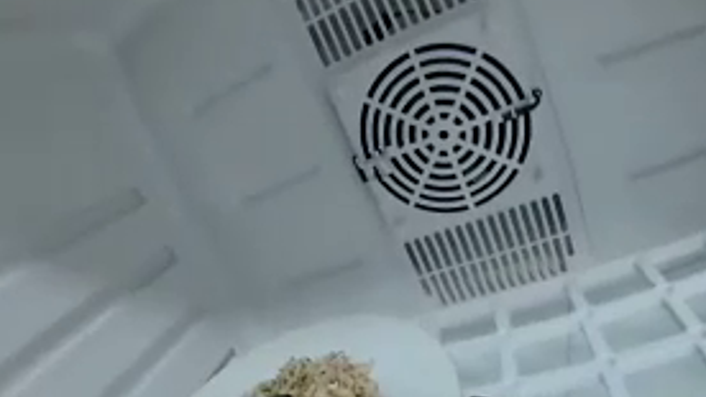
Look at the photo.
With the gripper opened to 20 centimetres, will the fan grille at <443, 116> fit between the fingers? yes
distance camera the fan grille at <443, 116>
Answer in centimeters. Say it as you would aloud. seventeen centimetres
